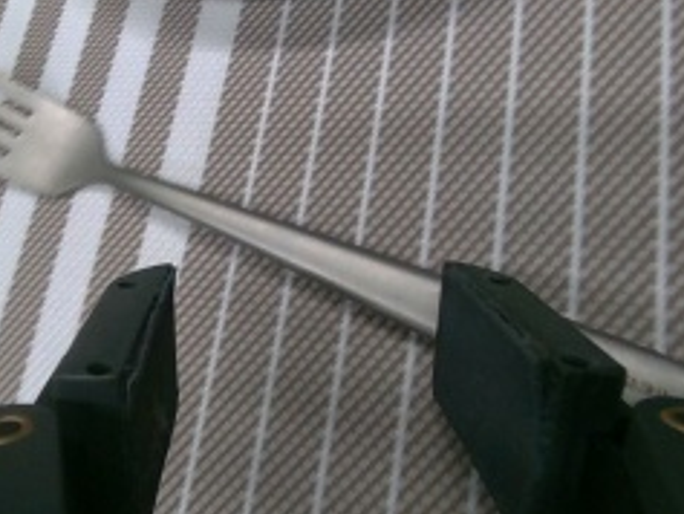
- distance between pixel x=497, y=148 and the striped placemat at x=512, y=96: 1.1cm
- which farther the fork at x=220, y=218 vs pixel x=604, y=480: the fork at x=220, y=218
